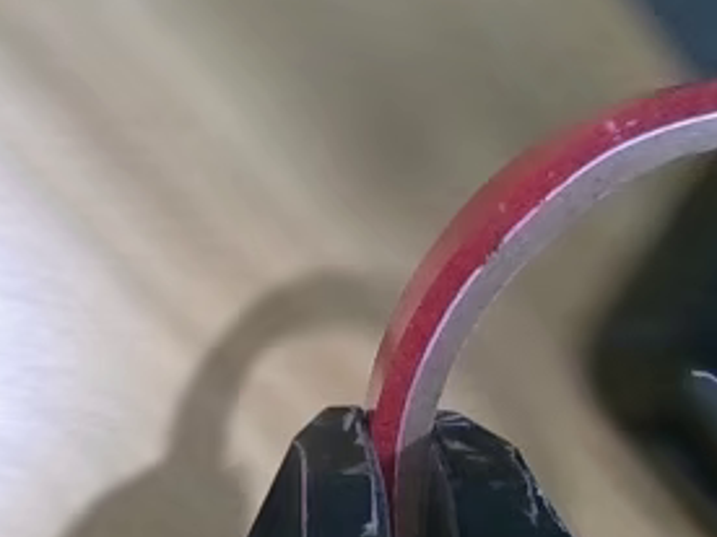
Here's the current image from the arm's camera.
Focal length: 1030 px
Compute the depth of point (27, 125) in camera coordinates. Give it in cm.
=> 16.8 centimeters
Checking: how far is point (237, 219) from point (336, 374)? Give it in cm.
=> 3.3 centimeters
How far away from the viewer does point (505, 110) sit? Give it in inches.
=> 8.8 inches
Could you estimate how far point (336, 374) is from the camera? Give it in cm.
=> 18.8 centimeters
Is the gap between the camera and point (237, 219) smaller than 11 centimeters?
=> No
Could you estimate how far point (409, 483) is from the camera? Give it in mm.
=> 121 millimeters
